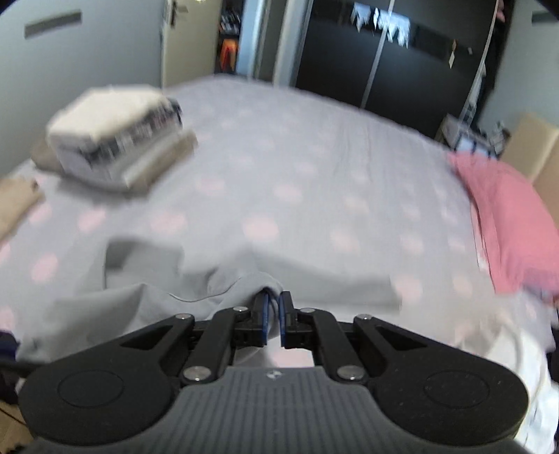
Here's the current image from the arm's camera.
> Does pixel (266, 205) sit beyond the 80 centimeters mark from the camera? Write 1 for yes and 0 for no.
0
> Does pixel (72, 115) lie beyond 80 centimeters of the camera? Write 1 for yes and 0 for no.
0
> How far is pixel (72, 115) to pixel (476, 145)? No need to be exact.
209 centimeters
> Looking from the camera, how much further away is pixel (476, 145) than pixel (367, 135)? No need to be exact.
23 centimeters
